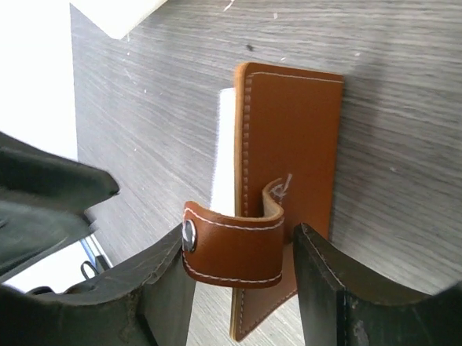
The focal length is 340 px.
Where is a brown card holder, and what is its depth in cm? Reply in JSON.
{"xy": [237, 247], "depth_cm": 11.2}
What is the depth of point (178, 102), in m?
0.29
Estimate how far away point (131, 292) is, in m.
0.07
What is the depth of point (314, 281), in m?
0.10
